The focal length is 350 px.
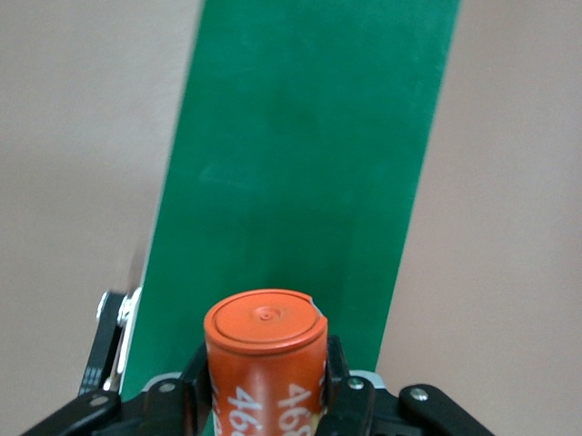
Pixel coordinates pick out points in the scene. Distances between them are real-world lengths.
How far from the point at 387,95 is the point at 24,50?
0.25 metres

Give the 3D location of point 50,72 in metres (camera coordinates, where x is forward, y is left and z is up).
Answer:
(0.244, 0.170, 0.105)

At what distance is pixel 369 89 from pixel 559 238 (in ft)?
0.83

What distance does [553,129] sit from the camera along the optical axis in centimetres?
31.7

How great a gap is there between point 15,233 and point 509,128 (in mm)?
404

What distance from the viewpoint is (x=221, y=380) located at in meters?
0.12

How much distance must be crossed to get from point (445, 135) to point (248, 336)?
0.26 m

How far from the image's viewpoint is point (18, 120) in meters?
0.24

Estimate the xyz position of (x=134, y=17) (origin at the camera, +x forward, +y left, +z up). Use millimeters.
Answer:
(251, 115, 147)

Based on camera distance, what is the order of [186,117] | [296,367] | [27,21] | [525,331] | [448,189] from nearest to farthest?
[296,367]
[186,117]
[27,21]
[448,189]
[525,331]

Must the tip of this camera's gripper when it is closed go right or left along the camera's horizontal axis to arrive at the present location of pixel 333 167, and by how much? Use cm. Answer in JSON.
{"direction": "right", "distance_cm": 3.4}

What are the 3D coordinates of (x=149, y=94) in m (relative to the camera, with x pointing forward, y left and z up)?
(0.256, 0.106, 0.094)

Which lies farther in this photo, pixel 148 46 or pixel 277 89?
pixel 148 46

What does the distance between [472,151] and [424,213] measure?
0.231 feet

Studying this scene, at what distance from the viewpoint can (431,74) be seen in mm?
215

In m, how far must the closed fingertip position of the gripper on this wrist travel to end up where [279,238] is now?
0.07

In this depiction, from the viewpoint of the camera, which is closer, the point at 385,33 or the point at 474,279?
the point at 385,33

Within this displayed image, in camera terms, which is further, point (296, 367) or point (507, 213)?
point (507, 213)

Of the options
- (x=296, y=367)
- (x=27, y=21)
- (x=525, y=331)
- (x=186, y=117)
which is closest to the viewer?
(x=296, y=367)

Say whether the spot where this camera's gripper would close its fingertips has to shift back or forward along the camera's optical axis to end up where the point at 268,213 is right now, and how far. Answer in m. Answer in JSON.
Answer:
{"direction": "forward", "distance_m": 0.041}

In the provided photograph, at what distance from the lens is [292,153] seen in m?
0.20

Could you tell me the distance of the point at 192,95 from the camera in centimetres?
19.4

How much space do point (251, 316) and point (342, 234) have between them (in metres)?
0.10

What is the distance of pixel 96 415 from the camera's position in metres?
0.10

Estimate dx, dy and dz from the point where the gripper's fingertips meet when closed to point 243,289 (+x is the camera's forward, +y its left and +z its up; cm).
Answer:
(4.2, 1.9, 2.3)

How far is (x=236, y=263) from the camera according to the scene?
8.04 inches

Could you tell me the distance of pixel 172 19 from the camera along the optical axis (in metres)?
0.26
